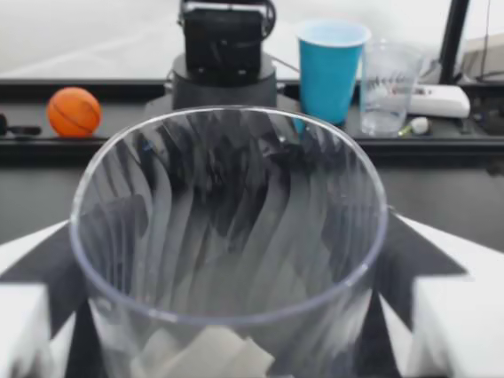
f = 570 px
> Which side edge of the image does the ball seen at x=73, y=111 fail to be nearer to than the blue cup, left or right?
Right
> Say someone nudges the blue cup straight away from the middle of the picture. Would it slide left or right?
Right
